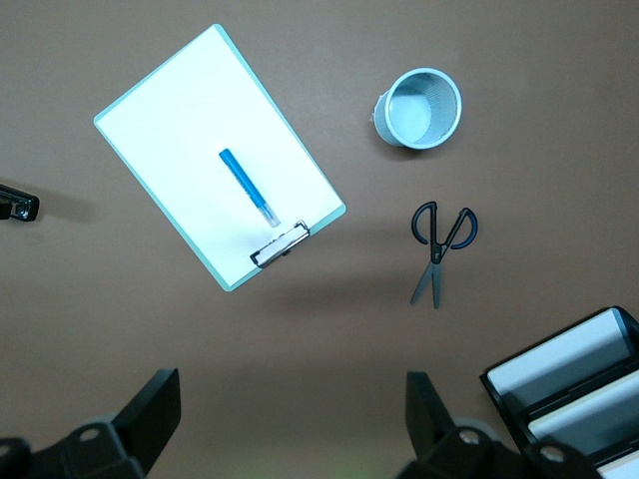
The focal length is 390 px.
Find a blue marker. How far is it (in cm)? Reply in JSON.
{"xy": [227, 157], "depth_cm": 53.3}
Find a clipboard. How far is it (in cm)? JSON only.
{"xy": [203, 104], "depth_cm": 53.1}
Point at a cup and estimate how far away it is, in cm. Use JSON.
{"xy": [417, 114], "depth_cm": 53.0}
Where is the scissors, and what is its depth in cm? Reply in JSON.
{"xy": [437, 249], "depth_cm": 57.5}
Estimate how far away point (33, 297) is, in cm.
58.4
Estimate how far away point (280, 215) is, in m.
0.563
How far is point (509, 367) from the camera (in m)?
0.592
